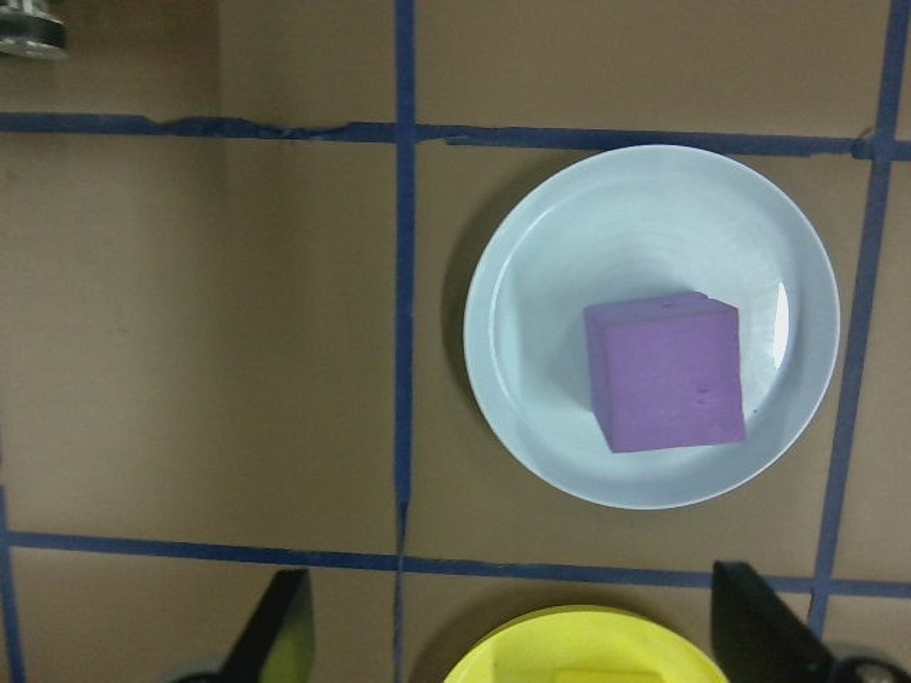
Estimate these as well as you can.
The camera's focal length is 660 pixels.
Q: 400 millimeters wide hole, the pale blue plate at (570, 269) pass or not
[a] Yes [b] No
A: [a]
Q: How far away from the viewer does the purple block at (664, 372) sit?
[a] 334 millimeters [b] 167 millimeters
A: [a]
